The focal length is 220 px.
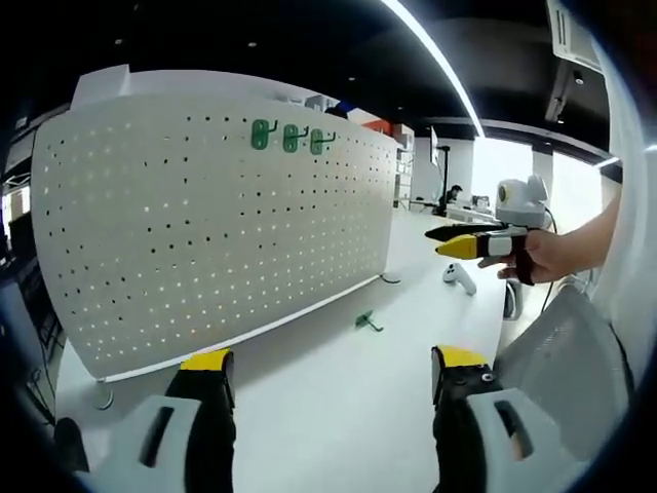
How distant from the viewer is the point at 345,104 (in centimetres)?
335.0

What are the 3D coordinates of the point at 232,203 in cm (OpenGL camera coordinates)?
(-13.0, 6.2, -26.1)

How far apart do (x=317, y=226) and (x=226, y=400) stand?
333 mm

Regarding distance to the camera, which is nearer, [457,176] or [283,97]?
[283,97]

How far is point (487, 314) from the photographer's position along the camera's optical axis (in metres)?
0.397

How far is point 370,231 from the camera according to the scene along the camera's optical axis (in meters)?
0.503

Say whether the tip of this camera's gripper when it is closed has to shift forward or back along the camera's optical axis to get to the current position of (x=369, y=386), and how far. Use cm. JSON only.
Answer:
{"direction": "forward", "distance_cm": 12.8}

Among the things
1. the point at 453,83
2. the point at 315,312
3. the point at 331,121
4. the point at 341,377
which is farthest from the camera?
the point at 453,83

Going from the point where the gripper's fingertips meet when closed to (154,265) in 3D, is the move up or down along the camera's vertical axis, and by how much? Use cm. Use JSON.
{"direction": "up", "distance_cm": 3.3}

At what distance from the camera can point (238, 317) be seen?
1.021 ft

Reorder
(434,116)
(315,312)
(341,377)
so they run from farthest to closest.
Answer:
(434,116) > (315,312) > (341,377)

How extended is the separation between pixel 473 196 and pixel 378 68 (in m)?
2.737

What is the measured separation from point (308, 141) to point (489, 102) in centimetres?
463.0

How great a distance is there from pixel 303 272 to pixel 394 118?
16.563 ft

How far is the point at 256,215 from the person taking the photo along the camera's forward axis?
292 millimetres

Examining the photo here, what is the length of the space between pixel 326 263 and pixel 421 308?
232mm

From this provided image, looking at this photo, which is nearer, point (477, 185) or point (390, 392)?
point (390, 392)

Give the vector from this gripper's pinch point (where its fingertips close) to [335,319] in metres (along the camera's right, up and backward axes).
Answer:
(0.010, -0.081, -0.277)

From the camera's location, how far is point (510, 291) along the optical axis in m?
0.949

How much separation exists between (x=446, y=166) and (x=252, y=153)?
2236mm

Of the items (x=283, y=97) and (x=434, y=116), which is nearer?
(x=283, y=97)

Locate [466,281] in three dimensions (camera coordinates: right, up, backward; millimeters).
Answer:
(364, -83, -500)

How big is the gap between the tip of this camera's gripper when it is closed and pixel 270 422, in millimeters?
179

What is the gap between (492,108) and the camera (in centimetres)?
273.7

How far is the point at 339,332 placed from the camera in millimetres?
367

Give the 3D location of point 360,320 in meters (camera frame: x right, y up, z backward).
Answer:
(0.055, -0.131, -0.390)

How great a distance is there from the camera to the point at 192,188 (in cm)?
21.7
